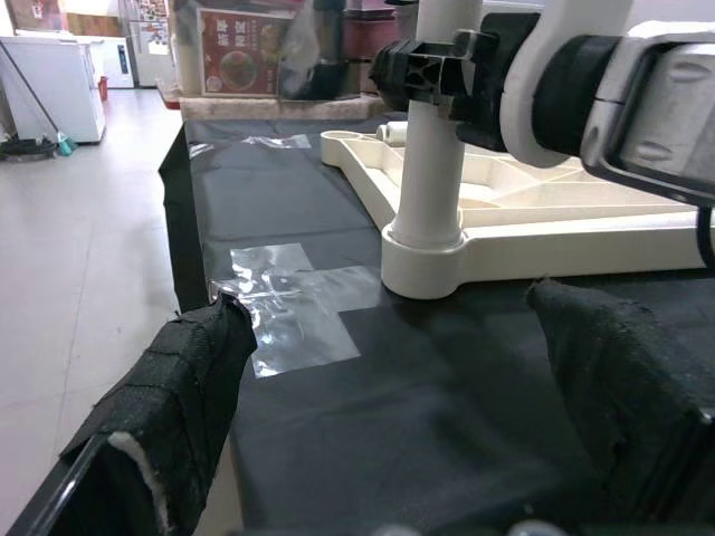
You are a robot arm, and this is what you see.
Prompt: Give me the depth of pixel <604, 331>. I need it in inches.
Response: It's roughly 3.0 inches from the lens.

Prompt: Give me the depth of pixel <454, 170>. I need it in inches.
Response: It's roughly 9.9 inches from the lens.

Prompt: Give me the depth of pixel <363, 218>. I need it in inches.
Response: It's roughly 15.4 inches from the lens.

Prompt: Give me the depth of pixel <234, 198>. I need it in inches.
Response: It's roughly 16.8 inches from the lens.

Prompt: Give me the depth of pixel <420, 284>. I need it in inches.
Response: It's roughly 10.6 inches from the lens.

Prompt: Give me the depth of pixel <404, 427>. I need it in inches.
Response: It's roughly 7.3 inches from the lens.

